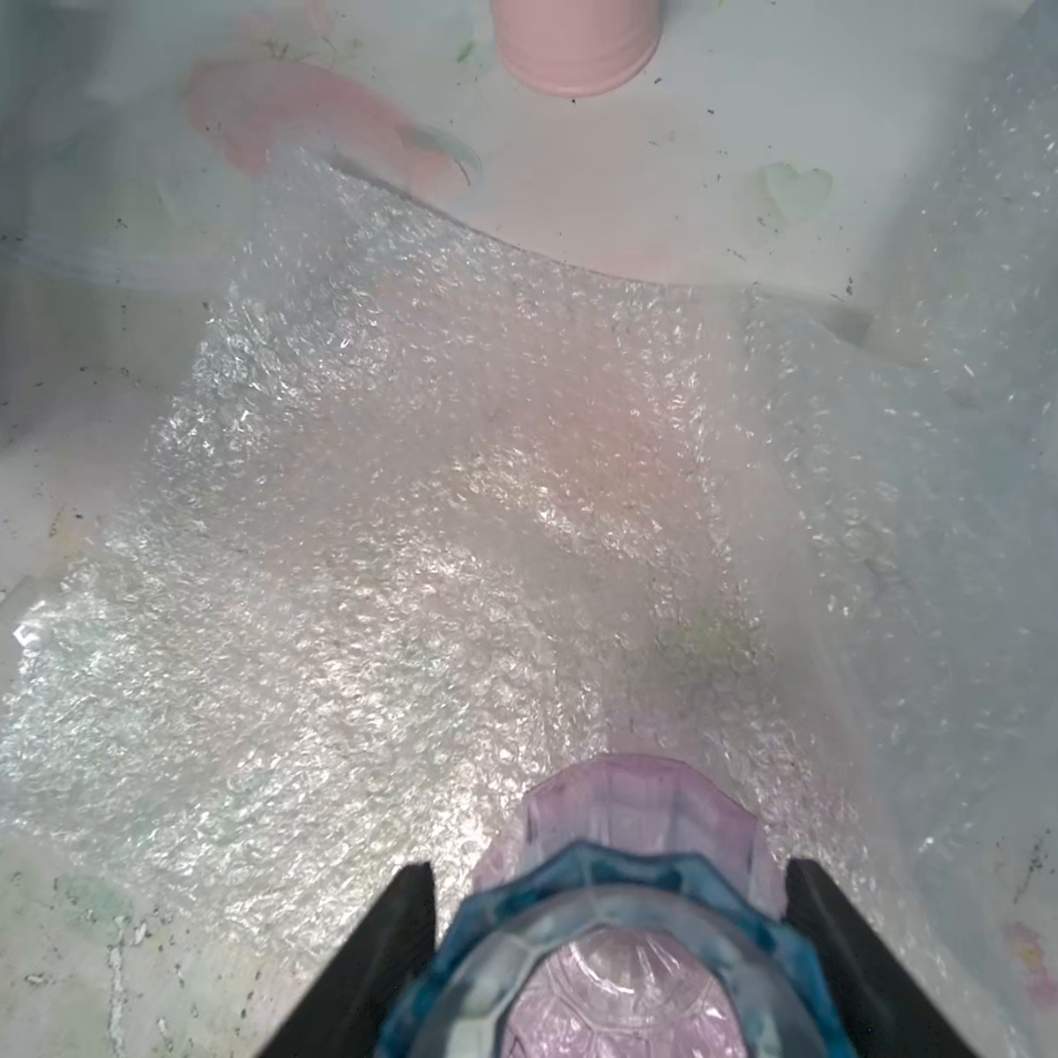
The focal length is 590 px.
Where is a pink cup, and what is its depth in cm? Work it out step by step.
Pixel: (572, 46)
Endpoints: (497, 48), (656, 48)
Size in the image = 656 - 497 = 159 px
Real size: about 8.5 cm
Depth = focal length * real size / size in the image = 590 * 8.5 / 159 = 31.5 cm
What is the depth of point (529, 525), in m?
0.264
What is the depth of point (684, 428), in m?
0.273
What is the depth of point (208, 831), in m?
0.238
